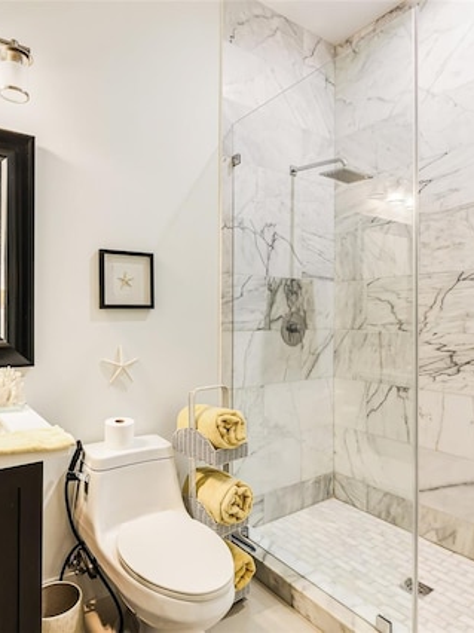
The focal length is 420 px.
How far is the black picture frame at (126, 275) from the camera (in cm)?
191.2
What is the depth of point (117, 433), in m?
1.725
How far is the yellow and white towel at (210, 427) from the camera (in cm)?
177.2
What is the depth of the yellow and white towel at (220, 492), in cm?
176.3
